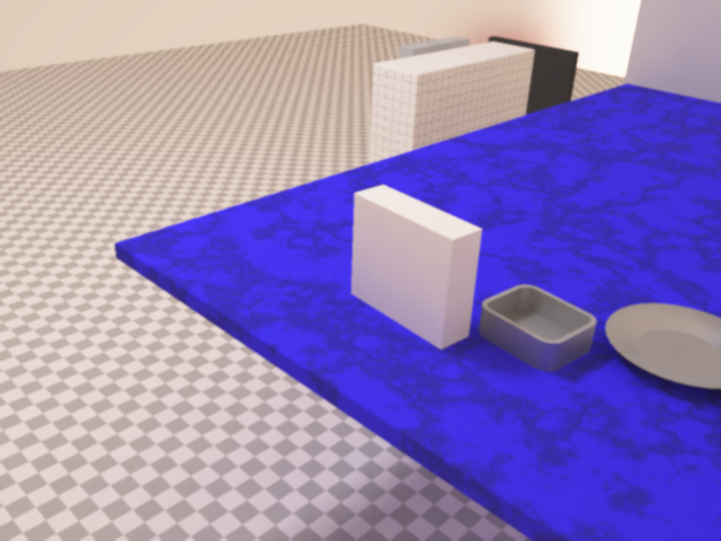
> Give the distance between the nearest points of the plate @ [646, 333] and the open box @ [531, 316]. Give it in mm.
about 17 millimetres
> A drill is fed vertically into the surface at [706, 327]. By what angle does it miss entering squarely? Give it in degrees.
about 24°
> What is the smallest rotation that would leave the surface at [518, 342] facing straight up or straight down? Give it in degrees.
about 90°
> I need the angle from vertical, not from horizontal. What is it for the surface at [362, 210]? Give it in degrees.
about 0°
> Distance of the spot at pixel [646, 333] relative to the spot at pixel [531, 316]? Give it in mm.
about 152 millimetres
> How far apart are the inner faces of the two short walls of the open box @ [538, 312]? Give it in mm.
about 111 millimetres
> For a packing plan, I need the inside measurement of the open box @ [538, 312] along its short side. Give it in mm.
about 90 millimetres
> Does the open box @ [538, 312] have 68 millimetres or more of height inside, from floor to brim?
no
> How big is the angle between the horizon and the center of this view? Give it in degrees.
about 28°
